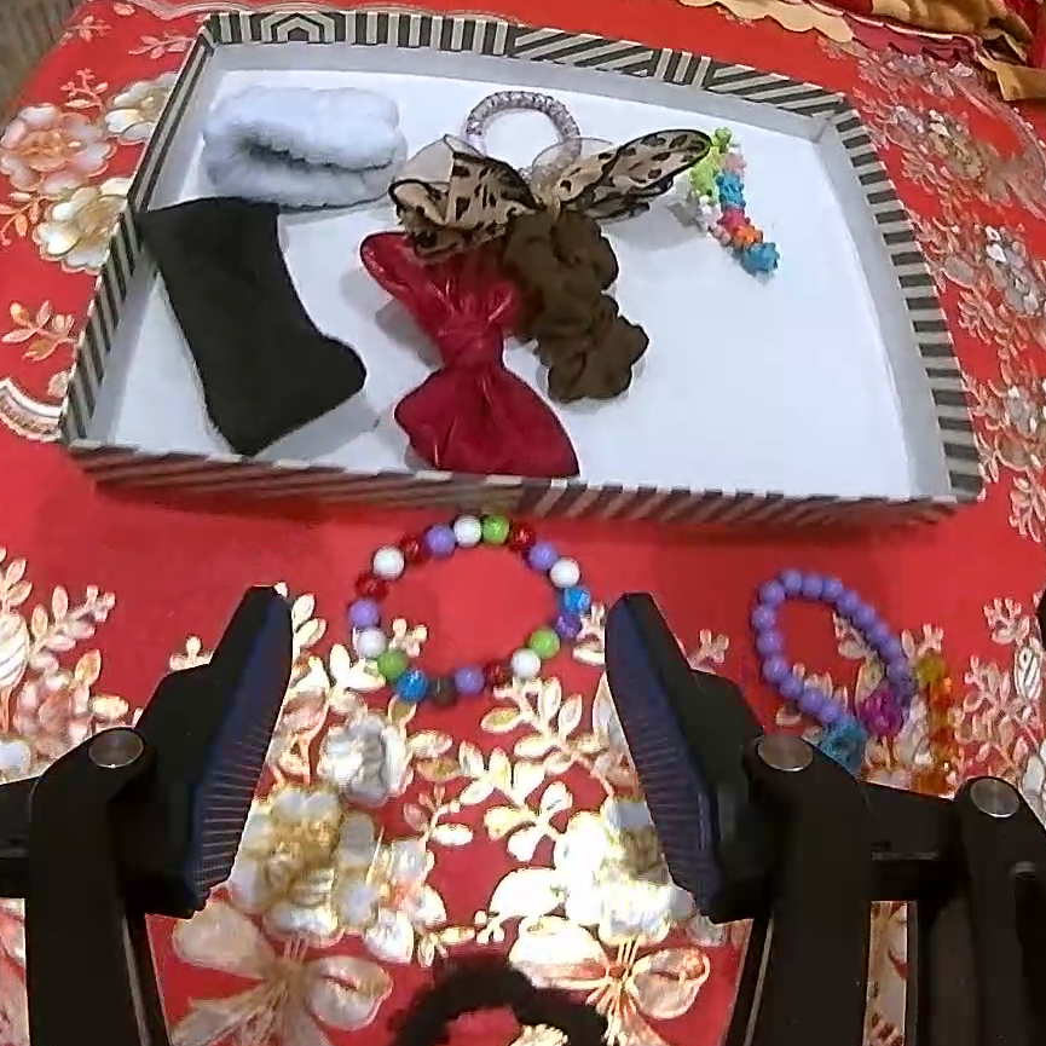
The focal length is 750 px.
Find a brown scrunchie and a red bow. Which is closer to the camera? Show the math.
Brown scrunchie: at (559, 255), depth ~ 27.0 cm
Red bow: at (471, 414), depth ~ 24.2 cm
Depths: 24.2 < 27.0
Closer to the camera: red bow
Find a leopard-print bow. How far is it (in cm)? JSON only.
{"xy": [457, 196], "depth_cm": 23.5}
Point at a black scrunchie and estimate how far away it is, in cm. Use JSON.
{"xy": [478, 982], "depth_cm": 18.1}
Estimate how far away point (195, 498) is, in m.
0.242
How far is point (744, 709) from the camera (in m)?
0.086
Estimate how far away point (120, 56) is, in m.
0.333
